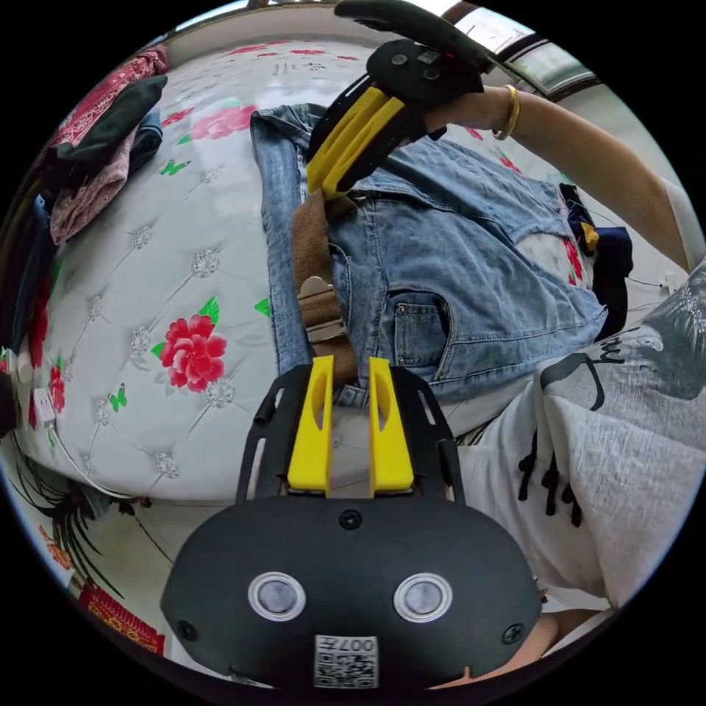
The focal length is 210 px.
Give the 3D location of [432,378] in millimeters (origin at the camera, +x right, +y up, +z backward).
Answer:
(80, -21, -209)

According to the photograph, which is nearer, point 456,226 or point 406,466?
point 406,466

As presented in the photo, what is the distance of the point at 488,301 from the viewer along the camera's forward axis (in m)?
0.245

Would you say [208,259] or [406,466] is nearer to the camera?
[406,466]

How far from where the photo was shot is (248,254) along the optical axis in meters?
0.193

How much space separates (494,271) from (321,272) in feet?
0.825

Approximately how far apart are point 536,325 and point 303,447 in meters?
0.431

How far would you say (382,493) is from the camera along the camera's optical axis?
0.061 metres

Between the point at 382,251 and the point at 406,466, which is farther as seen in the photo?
the point at 382,251

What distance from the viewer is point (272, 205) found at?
18.1cm

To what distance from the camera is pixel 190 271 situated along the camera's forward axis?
6.88 inches

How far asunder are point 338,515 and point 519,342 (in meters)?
0.347

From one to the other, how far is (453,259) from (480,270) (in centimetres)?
5.1

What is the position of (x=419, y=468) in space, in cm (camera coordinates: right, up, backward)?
(2.2, -3.9, -6.6)

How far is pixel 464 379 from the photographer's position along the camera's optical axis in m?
0.230

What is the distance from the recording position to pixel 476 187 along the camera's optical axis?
0.891ft

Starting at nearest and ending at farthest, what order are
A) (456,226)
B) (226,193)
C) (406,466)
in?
(406,466) → (226,193) → (456,226)

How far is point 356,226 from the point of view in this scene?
20.0 cm

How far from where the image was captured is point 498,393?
0.909 feet

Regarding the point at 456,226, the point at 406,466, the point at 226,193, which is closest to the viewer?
the point at 406,466

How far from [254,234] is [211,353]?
139 millimetres

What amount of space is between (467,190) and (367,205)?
222mm

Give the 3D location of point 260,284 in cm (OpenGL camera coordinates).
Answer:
(-10.2, 7.7, -19.8)
